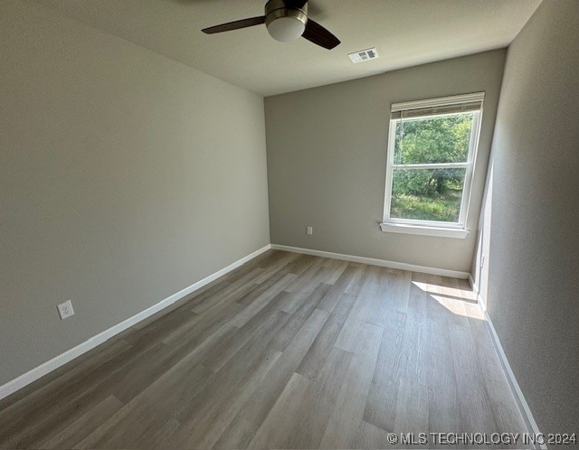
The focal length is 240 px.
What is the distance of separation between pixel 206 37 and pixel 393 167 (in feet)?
7.66

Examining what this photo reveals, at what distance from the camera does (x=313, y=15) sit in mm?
1661

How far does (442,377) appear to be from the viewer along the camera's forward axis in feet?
5.12

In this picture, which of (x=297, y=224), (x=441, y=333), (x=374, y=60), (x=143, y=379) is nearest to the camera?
(x=143, y=379)

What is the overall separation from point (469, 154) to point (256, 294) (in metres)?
2.74

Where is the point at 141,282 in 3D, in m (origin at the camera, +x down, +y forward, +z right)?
(0.53, 2.21, -1.36)

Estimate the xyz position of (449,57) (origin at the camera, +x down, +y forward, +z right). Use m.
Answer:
(-1.66, 2.39, 1.58)

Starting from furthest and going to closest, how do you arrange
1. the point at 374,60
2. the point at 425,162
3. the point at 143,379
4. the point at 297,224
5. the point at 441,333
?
the point at 297,224 > the point at 425,162 > the point at 374,60 > the point at 441,333 > the point at 143,379

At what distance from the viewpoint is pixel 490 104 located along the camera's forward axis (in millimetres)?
2352

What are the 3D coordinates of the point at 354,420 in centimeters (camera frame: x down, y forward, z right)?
(106, 131, 35)

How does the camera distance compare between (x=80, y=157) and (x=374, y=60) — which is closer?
(x=80, y=157)

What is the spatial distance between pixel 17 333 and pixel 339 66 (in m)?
3.39

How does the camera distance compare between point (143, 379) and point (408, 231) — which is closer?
point (143, 379)

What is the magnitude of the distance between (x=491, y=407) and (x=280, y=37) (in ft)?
8.17

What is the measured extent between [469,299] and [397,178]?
4.98 feet

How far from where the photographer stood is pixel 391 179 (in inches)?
118

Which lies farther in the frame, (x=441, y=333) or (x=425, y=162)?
(x=425, y=162)

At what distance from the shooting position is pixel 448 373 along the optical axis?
1587 millimetres

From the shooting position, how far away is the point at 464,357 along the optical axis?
1.71 metres

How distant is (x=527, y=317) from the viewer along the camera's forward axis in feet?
4.56

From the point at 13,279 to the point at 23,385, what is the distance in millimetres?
709

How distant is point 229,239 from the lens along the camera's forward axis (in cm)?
319

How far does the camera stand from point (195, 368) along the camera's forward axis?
168cm
